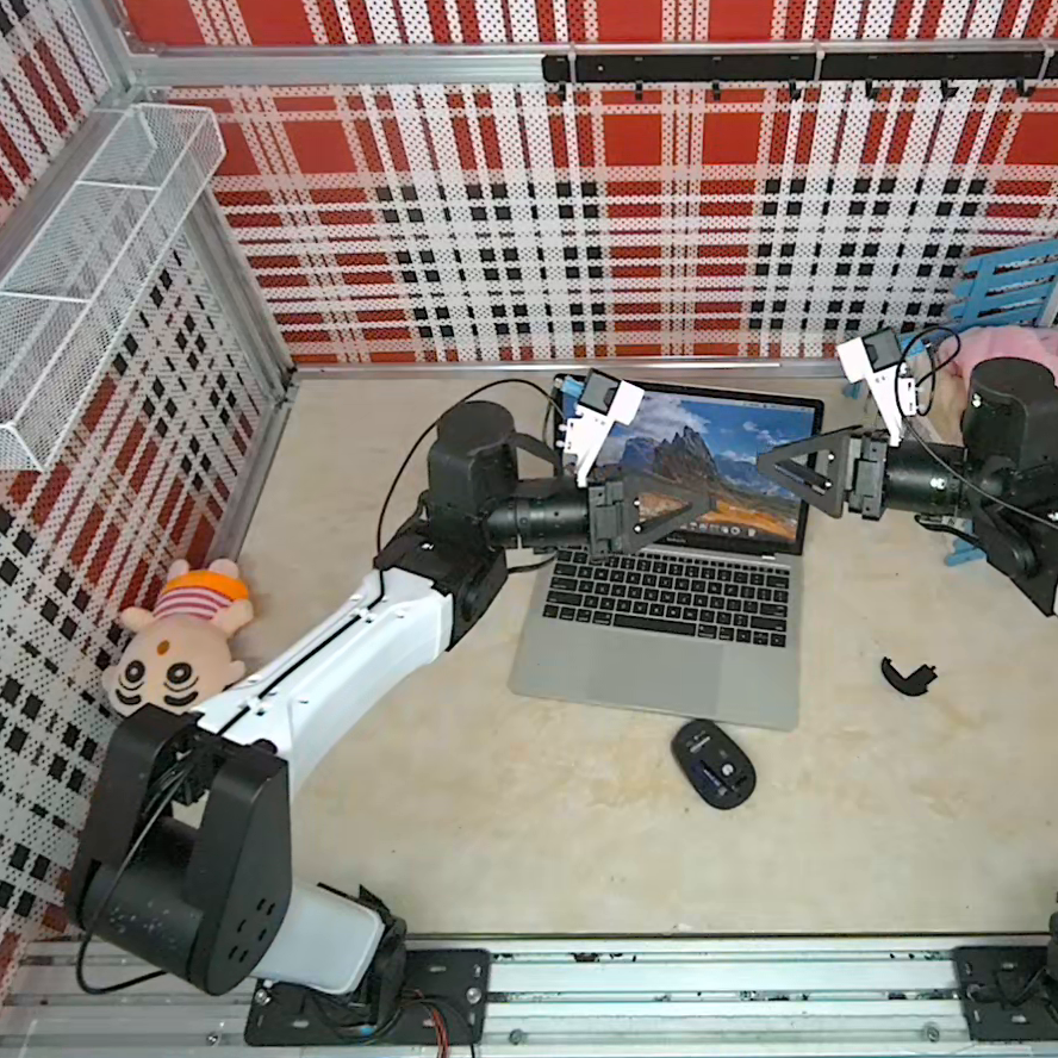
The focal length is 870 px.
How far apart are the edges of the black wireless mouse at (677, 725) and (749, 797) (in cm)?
9.7
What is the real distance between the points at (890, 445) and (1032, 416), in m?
0.120
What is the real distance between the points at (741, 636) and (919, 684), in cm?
19.5
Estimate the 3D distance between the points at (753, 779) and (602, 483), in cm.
37.1
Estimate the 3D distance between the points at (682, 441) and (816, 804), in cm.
40.1
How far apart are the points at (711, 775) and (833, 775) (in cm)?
12.7
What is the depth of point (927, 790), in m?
0.869
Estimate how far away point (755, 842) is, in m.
0.841
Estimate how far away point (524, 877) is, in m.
0.819
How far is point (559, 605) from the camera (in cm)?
98.6
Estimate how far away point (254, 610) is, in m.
0.936
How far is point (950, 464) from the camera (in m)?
0.666
